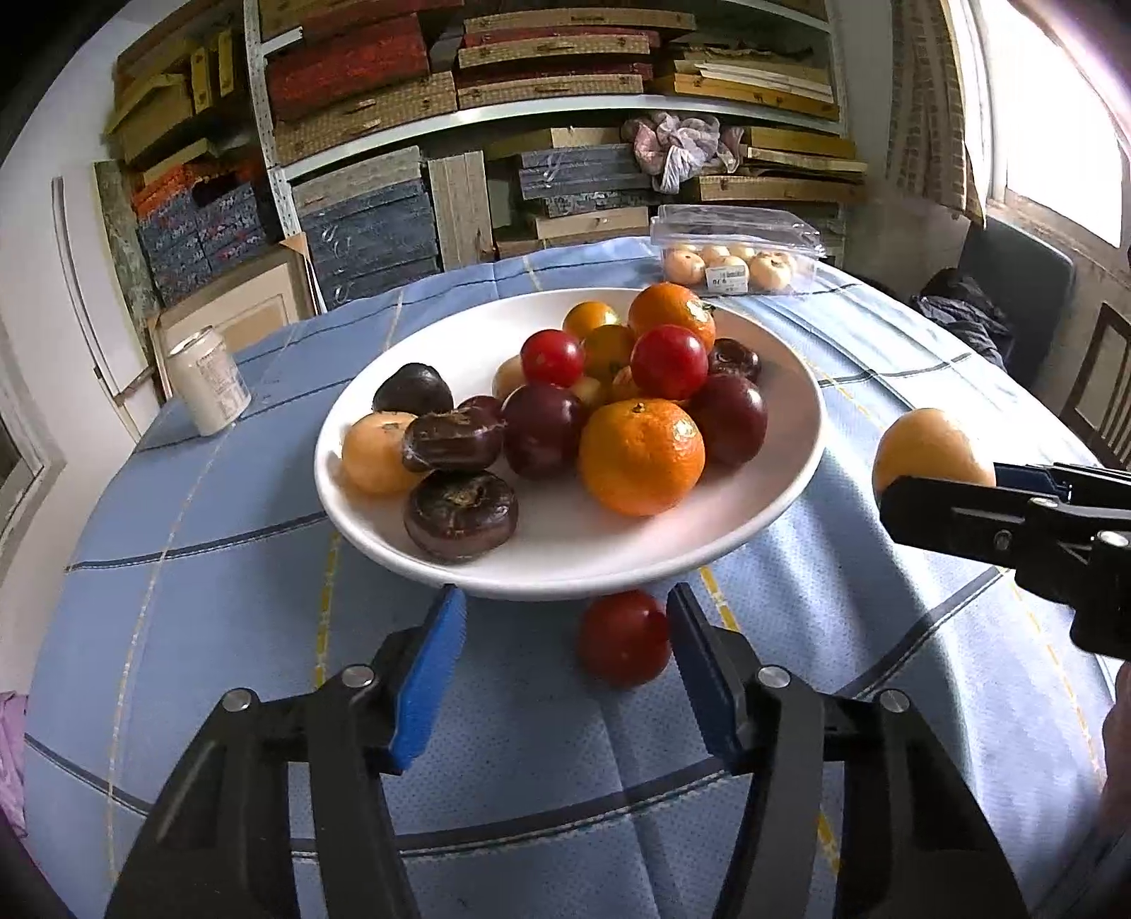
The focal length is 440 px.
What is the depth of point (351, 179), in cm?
90.8
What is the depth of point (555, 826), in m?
0.100
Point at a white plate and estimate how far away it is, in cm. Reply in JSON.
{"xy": [571, 547], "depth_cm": 16.7}
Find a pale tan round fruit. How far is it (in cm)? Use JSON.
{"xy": [374, 470], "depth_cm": 17.5}
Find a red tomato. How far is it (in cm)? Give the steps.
Position in the image: (669, 358)
Edge pixels: (631, 355), (708, 368)
Apparent size = √((708 - 631)² + (368 - 355)²) = 78 px
Real size ≈ 3.1 cm
Distance = focal length · real size / apparent size = 440 · 3.1 / 78 = 17.5 cm
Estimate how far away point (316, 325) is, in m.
0.460
